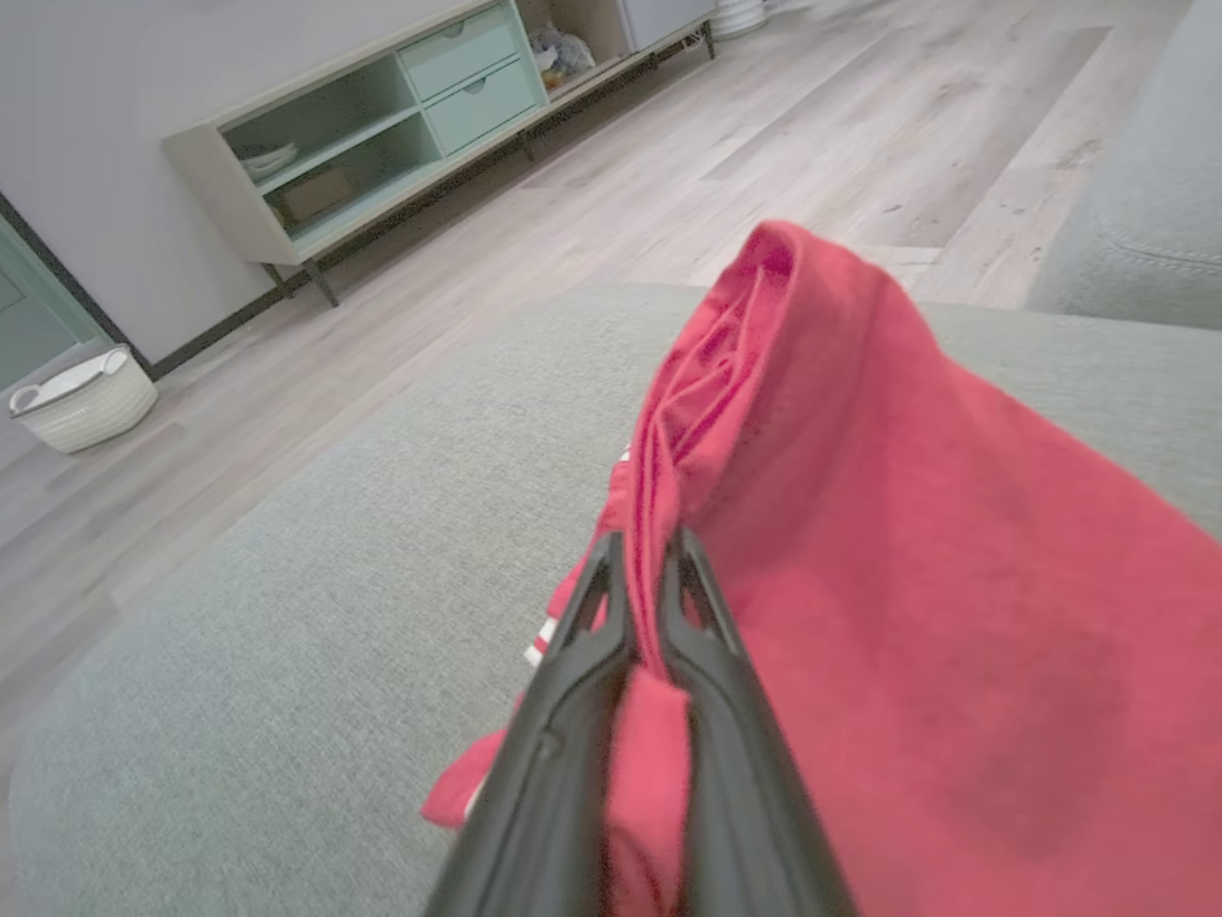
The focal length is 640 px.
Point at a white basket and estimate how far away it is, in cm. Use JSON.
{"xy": [85, 399], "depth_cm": 161.4}
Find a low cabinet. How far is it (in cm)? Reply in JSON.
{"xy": [391, 124], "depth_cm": 179.4}
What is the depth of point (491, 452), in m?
0.345
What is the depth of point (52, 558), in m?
1.283
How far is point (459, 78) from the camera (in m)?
1.856
